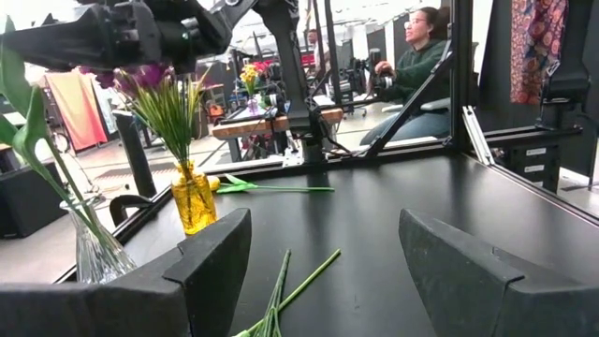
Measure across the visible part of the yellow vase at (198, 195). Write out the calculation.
Physical span ≈ 6.0 cm
Edge pixels: (176, 202), (211, 191)
Apparent span = √((211 - 176)² + (202 - 191)²) = 37 px
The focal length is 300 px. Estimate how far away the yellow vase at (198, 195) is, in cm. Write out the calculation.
Distance from the camera = focal length × physical span / apparent span = 300 × 6.0 / 37 = 48.6 cm
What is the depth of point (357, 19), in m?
4.07
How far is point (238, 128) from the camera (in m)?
1.81
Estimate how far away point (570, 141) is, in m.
0.78
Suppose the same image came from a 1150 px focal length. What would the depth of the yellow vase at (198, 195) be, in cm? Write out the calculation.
Distance from the camera = focal length × physical span / apparent span = 1150 × 6.0 / 37 = 186.5 cm
